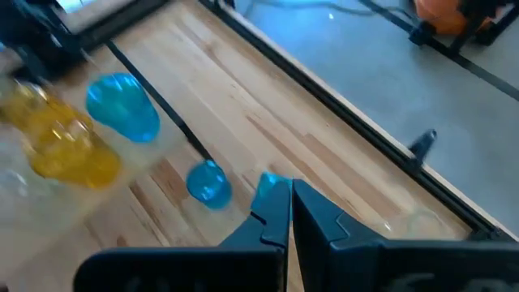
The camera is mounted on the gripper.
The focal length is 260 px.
If something struck the yellow vase at column 70, row 157 on its right as seen in the photo, would the yellow vase at column 70, row 157 move toward the edge or the middle of the frame?

The edge

Reading the picture as a north-up map, is the yellow vase at column 70, row 157 further south than the blue vase at column 119, row 106?

Yes

